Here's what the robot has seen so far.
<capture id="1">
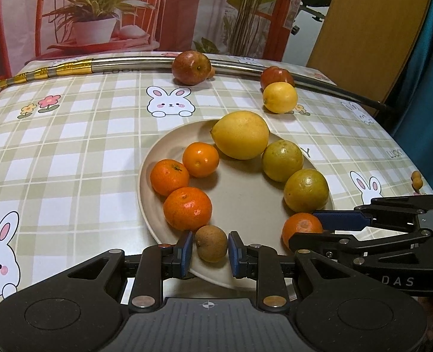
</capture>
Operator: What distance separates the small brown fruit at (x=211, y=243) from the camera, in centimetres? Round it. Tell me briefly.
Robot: Estimated at 14 centimeters.
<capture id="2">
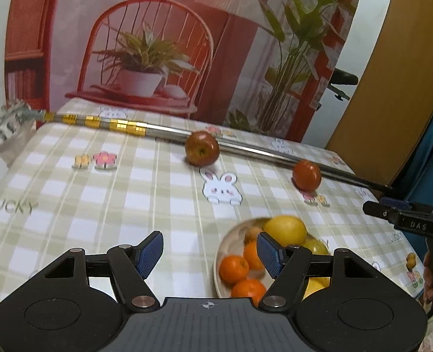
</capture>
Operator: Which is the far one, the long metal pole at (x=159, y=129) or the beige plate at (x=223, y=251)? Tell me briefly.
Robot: The long metal pole is farther.
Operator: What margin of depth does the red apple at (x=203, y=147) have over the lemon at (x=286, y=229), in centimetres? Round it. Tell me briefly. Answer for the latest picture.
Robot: Around 12 centimeters, I think.
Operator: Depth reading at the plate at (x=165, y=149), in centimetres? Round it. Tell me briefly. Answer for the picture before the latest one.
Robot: Depth: 24 centimeters.
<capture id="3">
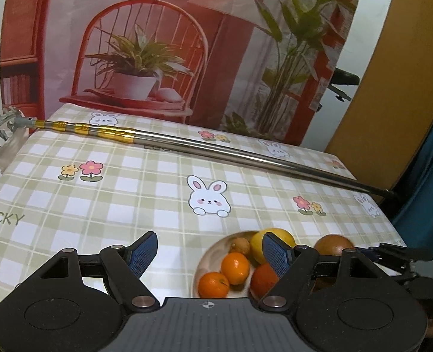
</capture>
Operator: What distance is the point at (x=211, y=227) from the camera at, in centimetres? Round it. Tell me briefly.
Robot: 34 centimeters or so.
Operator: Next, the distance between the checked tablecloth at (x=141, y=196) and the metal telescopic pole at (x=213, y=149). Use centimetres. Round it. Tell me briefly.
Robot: About 21 centimeters.
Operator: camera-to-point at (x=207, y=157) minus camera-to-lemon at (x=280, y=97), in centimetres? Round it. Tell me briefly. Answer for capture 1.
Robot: -12 centimeters.
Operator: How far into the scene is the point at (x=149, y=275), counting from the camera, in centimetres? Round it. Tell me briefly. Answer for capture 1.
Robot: 7 centimeters or so.
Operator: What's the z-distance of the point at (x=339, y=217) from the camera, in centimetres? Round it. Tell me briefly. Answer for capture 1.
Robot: Roughly 16 centimeters.
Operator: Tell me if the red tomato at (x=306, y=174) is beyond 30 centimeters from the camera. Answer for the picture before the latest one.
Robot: yes
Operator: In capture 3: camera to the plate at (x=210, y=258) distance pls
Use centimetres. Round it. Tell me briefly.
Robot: Close to 27 centimeters.
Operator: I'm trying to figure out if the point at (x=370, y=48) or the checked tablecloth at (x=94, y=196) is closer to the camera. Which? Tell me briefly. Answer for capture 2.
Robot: The checked tablecloth at (x=94, y=196) is nearer.
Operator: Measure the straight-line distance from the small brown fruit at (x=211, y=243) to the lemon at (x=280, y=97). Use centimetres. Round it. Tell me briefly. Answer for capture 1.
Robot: That's roughly 29 centimeters.
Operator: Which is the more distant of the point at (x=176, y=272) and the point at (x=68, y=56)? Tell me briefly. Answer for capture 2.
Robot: The point at (x=68, y=56) is the more distant one.
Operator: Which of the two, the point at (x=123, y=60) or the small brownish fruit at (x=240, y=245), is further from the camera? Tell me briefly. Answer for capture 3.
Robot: The point at (x=123, y=60) is deeper.
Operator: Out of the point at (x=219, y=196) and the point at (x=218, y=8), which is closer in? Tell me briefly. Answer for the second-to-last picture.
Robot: The point at (x=219, y=196) is closer to the camera.
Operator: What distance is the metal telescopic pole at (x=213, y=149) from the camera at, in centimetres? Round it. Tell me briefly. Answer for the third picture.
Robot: It's about 49 centimeters away.
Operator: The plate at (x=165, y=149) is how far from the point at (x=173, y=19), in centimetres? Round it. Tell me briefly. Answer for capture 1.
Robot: 70 centimeters or so.
